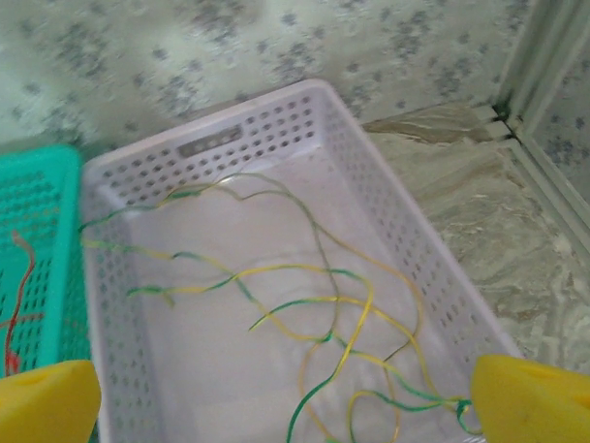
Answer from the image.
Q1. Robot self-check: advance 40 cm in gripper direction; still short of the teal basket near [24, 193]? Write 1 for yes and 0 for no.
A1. 0

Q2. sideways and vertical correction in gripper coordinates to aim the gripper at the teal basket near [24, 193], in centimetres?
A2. 24.9 cm to the left, then 4.8 cm down

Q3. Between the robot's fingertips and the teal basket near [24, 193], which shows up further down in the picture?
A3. the robot's fingertips

